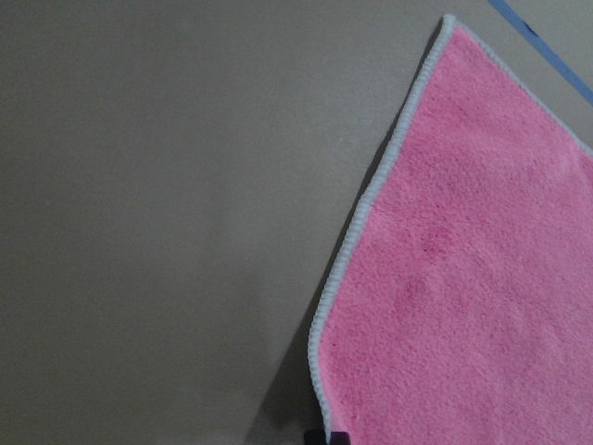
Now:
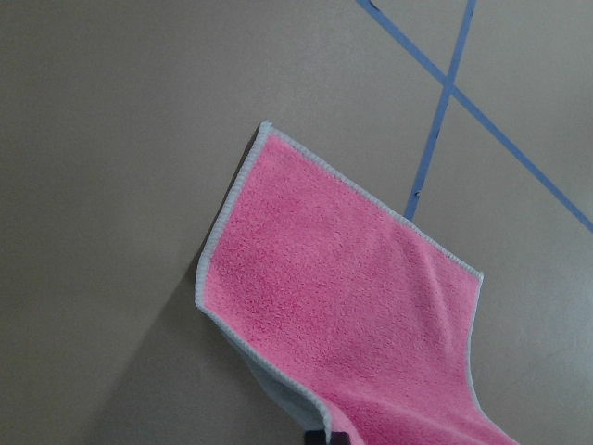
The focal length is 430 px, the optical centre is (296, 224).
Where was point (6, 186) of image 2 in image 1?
[117, 265]
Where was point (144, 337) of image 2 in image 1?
out of view
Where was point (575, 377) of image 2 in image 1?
out of view
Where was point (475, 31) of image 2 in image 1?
out of view
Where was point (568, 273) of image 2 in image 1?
out of view
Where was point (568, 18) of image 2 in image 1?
out of view
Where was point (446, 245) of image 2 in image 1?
out of view
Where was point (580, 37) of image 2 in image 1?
out of view
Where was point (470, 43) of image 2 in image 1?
out of view
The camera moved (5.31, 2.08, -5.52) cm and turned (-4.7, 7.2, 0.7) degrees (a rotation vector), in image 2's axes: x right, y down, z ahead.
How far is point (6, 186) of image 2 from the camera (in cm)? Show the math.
Same point in image 1: (117, 265)
Lens distortion: small
With the camera's turn undone = (117, 265) rotated by (4.7, -7.2, -0.7) degrees = (51, 234)
Shift in y = 234 - 186 = 48 px
Pixels from centre = 234 - 224 = 10 px
Depth = (focal length · move down - pixels from centre · move ahead) / shift = (430 · 2.08 - 10 · (-5.52)) / 48 = (894.4 - (-55.2)) / 48 = 949.6 / 48 = 19.8 cm
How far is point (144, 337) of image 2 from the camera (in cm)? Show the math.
Same point in image 1: out of view, so can't triangulate
Depth by eye ≈ 23.0 cm
